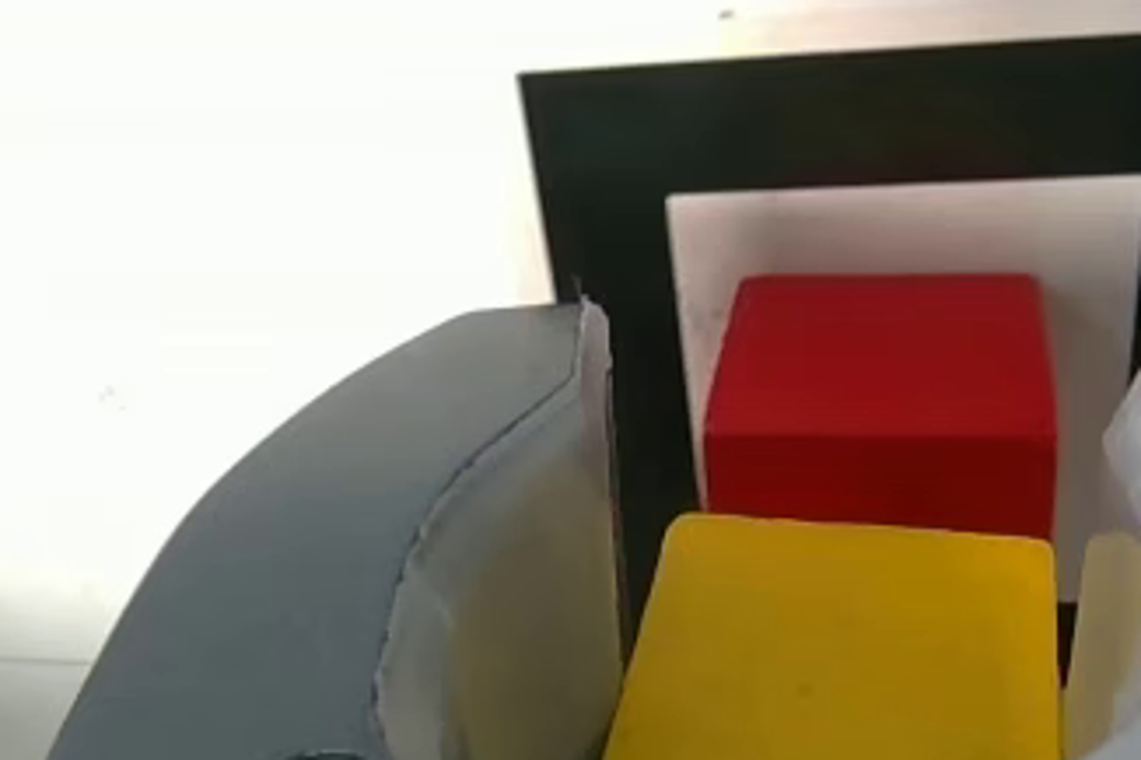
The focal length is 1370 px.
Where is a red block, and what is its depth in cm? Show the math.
Location: (869, 397)
Opposite edges: (708, 406), (1051, 406)
Apparent span = 1051 − 708 = 343 px
Physical span ≈ 3.9 cm
Depth = focal length × physical span ÷ apparent span = 1370 × 3.9 ÷ 343 = 15.6 cm
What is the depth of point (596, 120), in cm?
18.1
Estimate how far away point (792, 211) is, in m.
0.18
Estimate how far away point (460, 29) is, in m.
0.18
